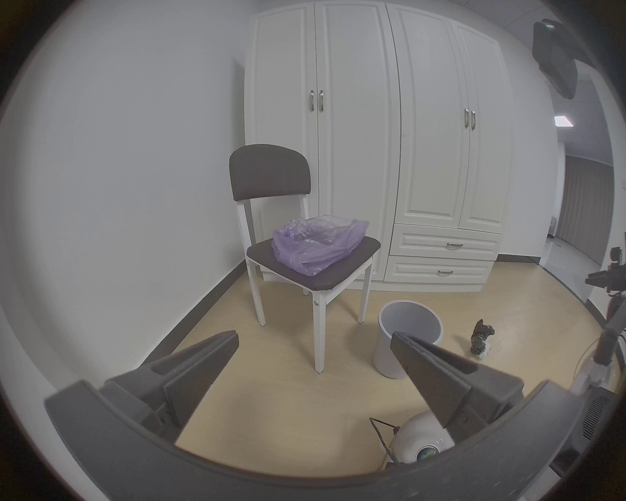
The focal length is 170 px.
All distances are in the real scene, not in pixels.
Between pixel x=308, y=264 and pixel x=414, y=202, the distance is 28.4 inches.
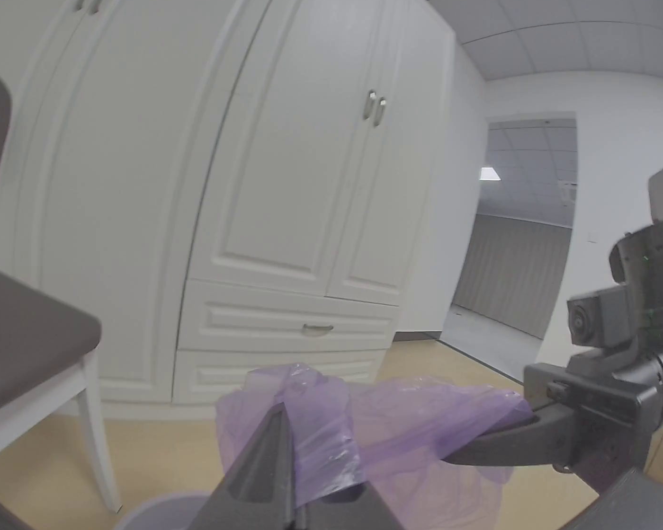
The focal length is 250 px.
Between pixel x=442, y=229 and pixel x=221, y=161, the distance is 77.7 inches.
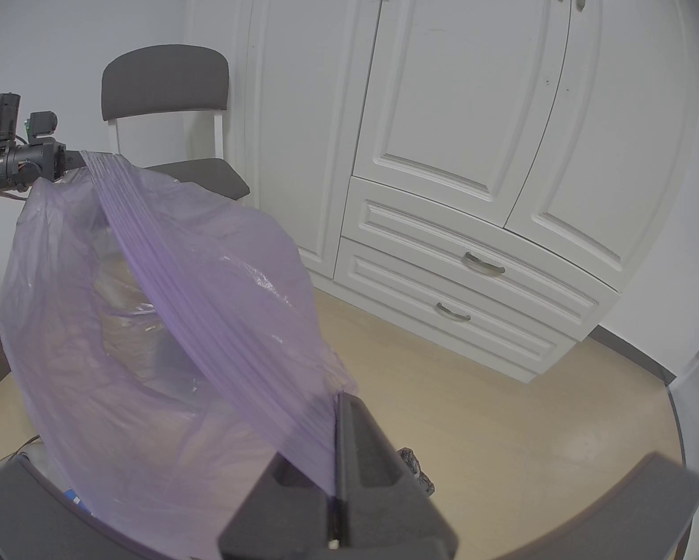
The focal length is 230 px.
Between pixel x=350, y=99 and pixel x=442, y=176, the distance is 11.3 inches.
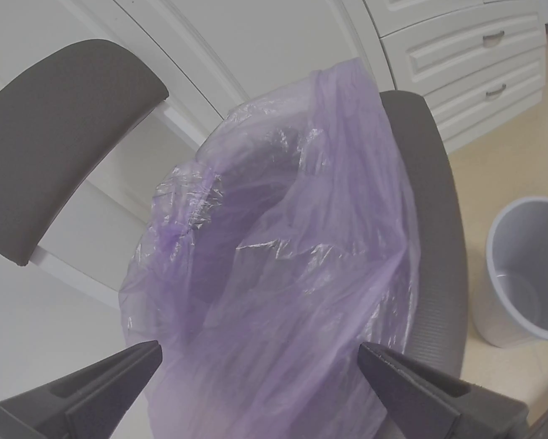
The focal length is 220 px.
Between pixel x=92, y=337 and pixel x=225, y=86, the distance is 28.1 inches.
